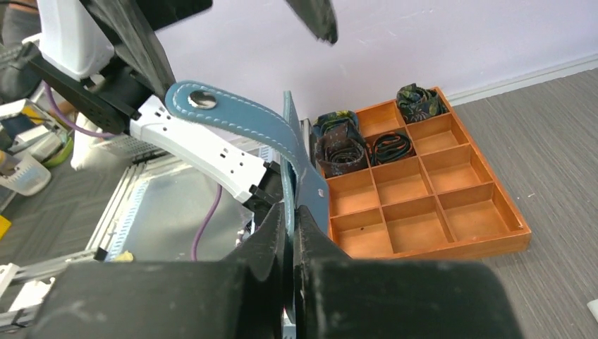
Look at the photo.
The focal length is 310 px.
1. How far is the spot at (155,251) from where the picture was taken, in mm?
659 millimetres
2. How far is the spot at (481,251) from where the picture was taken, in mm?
407 millimetres
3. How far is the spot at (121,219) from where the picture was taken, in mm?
775 millimetres
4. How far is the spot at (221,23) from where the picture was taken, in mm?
606 millimetres
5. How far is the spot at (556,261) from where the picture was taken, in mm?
389 millimetres
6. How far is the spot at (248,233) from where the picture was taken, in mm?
600 millimetres
